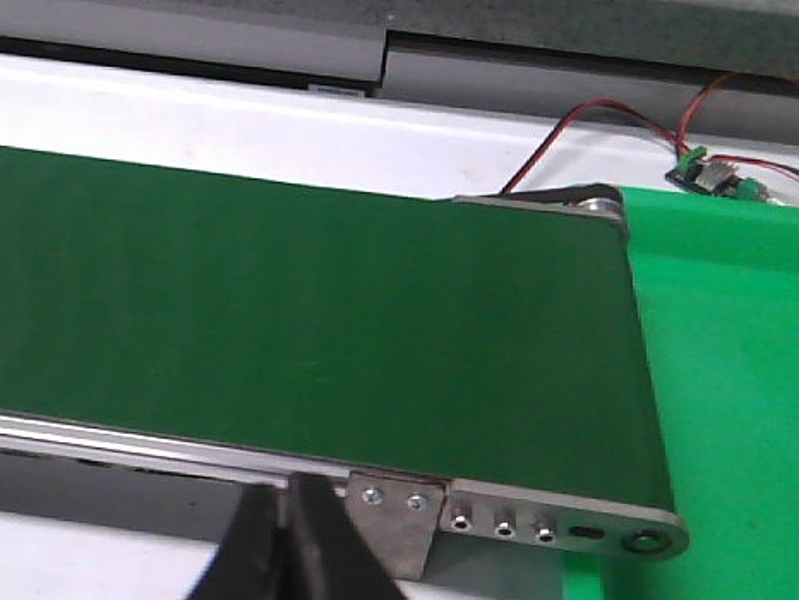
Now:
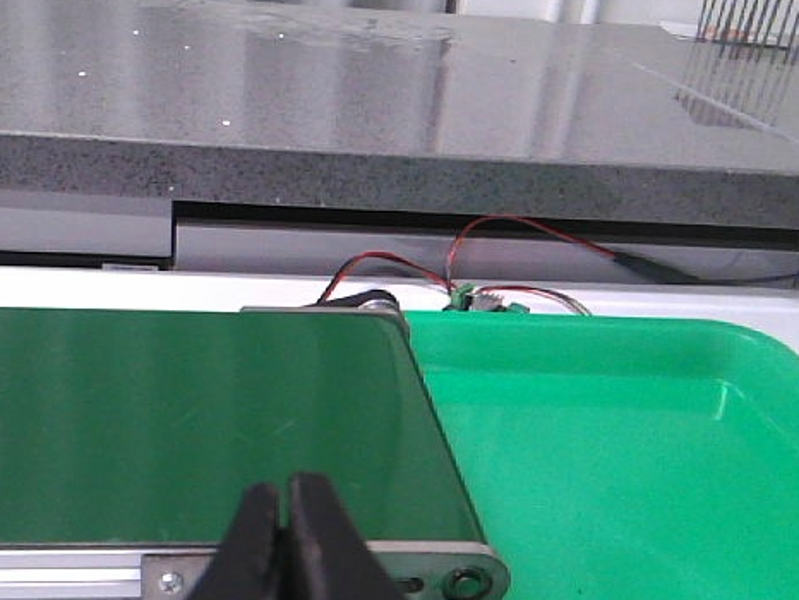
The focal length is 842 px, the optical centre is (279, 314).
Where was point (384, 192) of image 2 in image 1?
[627, 38]
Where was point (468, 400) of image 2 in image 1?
[676, 292]
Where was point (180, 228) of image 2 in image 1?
[392, 55]
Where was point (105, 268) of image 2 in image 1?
[311, 90]
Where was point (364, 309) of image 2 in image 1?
[583, 209]
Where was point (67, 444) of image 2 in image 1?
[287, 342]
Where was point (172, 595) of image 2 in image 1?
[374, 506]
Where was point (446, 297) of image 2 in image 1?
[673, 158]
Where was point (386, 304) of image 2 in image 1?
[608, 204]
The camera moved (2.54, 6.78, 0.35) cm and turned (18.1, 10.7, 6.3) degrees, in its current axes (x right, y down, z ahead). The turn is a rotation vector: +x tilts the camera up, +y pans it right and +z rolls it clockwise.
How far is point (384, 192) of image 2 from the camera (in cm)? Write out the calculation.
Same point in image 1: (627, 38)
Lens distortion: small
Without the rotation = (627, 38) rotated by (-18.1, -10.7, -6.3) degrees = (426, 296)
Shift in y = 296 - 192 = 104 px
Pixels from centre = 296 - 314 = -18 px
Depth = (focal length * move down - pixels from centre * move ahead) / shift = (842 * 6.78 - (-18) * 0.35) / 104 = (5708.76 - (-6.3)) / 104 = 5715.06 / 104 = 55.0 cm
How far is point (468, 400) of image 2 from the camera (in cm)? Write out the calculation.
Same point in image 1: (676, 292)
Lens distortion: small
Without the rotation = (676, 292) rotated by (-18.1, -10.7, -6.3) degrees = (516, 523)
Shift in y = 523 - 400 = 123 px
Pixels from centre = 523 - 314 = 209 px
Depth = (focal length * move down - pixels from centre * move ahead) / shift = (842 * 6.78 - 209 * 0.35) / 123 = (5708.76 - 73.15) / 123 = 5635.61 / 123 = 45.8 cm
